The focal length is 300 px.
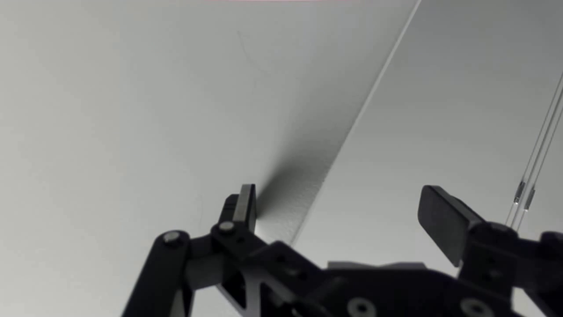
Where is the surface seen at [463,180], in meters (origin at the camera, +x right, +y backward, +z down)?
(0.454, -0.731, 0.054)

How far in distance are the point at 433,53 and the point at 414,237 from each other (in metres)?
0.42

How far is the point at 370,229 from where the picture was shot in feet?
2.15

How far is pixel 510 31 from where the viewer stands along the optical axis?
0.79 m

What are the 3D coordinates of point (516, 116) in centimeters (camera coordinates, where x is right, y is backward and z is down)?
(63.1, -79.3, -11.1)

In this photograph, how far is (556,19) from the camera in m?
0.86

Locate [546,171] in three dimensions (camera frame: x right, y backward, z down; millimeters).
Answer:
(744, -832, 36)

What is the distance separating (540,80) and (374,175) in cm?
60.7

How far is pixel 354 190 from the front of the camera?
63.7 centimetres

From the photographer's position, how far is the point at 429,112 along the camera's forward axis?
2.262ft

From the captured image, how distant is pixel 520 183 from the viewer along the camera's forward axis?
0.80 meters

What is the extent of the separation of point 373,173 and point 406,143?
107mm

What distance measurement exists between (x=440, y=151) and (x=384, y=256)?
0.28 metres

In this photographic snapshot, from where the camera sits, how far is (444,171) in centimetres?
70.8

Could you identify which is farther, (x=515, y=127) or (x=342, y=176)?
(x=515, y=127)

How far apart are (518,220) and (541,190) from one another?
117 mm

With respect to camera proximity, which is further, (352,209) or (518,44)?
(518,44)

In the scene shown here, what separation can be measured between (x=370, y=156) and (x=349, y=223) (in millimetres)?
150

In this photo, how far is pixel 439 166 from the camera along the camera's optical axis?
0.70 metres

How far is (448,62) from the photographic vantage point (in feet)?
2.32
